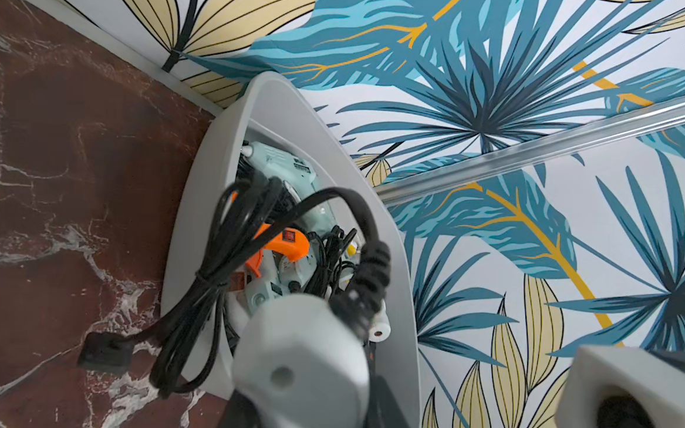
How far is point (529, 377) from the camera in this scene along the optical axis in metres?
0.704

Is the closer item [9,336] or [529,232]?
[9,336]

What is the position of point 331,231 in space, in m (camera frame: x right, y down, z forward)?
(-0.015, 0.016, 0.458)

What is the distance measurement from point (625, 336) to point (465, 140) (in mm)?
364

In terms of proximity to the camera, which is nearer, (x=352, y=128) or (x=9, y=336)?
(x=9, y=336)

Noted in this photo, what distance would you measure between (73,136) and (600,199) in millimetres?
770

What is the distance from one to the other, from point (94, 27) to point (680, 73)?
77.6 centimetres

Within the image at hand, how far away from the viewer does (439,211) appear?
82.4 centimetres

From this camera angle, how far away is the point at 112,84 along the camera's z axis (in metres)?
0.332

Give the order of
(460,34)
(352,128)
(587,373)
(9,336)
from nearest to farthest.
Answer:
(587,373) → (9,336) → (460,34) → (352,128)

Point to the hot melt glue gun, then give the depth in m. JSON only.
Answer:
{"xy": [300, 361], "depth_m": 0.080}

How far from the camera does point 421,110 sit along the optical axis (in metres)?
0.598

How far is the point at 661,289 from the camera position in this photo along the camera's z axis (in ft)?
2.138

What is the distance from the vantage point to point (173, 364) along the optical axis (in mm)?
166

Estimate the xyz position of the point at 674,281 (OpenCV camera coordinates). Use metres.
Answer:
(0.490, 0.088, 0.646)

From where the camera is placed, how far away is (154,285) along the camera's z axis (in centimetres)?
33.8

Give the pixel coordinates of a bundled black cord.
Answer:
(211, 300)

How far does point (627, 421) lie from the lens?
4.72 inches

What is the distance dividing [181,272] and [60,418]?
113mm
